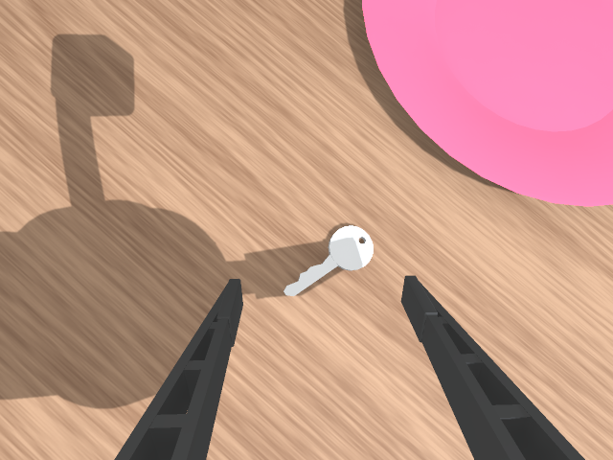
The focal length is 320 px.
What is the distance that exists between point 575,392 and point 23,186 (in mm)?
310

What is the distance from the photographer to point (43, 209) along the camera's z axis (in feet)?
0.534

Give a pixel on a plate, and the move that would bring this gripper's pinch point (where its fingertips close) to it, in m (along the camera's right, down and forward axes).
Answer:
(508, 87), offset (0.121, -0.117, 0.067)

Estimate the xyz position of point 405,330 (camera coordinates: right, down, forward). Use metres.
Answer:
(0.053, 0.053, 0.171)

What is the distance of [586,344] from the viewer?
0.181 metres

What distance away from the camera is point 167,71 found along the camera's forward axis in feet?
0.608

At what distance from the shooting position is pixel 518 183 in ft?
0.587

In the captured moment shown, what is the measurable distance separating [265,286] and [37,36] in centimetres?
19.0

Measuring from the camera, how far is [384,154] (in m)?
0.190

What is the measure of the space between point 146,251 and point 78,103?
0.301 feet

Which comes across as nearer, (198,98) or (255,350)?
(255,350)

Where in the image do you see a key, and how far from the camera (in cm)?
[339, 256], 17.1 cm

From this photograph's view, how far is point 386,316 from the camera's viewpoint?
171 mm

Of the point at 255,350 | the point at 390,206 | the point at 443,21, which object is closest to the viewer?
the point at 255,350

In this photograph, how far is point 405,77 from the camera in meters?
0.186

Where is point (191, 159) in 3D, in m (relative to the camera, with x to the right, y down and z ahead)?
(-0.063, -0.039, 0.176)

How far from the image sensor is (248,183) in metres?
0.177

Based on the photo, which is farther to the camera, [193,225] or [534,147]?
[534,147]

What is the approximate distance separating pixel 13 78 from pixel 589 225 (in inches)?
13.45
